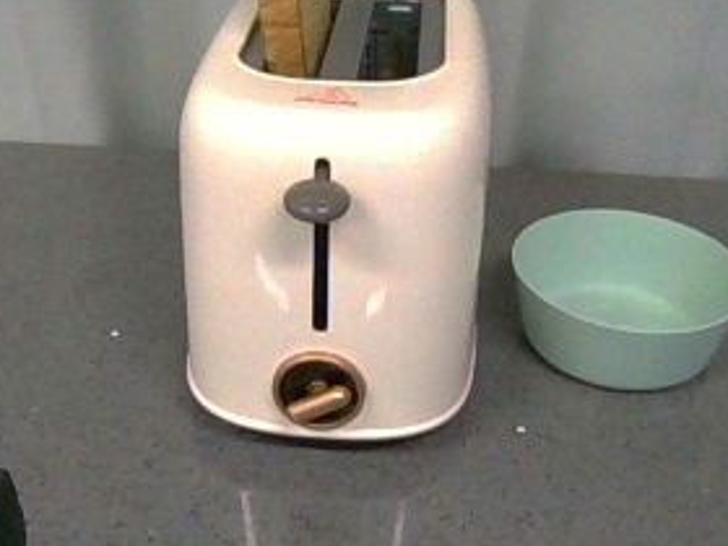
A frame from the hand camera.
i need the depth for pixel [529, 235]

Looks like 0.561m.

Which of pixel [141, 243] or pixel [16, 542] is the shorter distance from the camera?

Pixel [16, 542], I think.

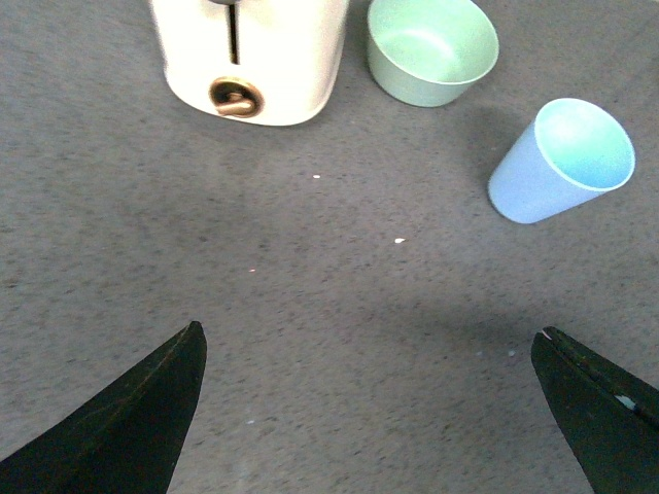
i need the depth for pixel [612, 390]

Looks like 0.076m.

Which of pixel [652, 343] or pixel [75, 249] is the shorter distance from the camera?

Pixel [75, 249], I think.

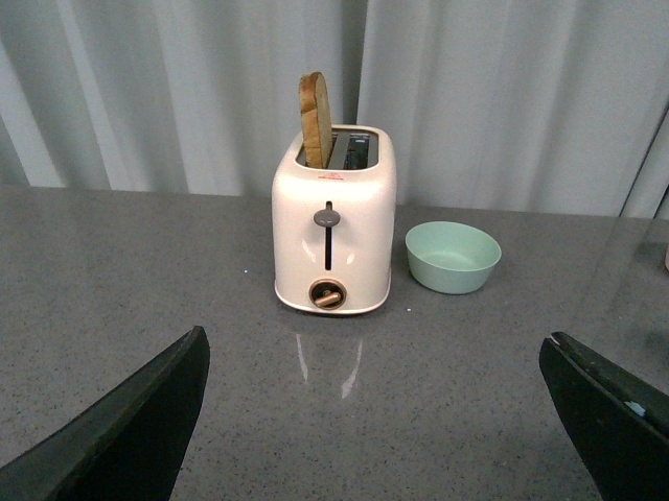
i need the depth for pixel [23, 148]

Looks like 0.724m.

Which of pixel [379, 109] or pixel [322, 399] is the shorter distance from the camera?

Pixel [322, 399], I think.

